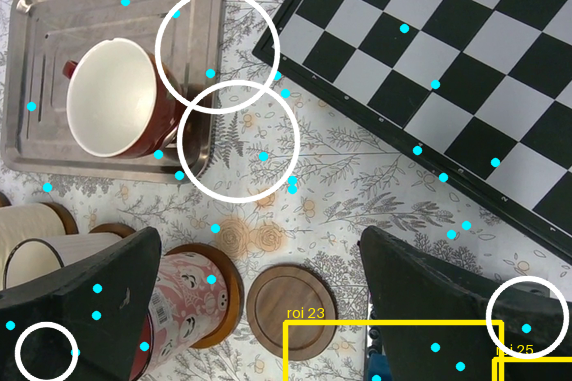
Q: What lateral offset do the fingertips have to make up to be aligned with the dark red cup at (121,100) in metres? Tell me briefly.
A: Close to 0.154 m to the left.
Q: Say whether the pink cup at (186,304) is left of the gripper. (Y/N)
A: Y.
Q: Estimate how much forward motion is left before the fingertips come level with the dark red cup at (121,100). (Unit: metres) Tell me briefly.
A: 0.240 m forward.
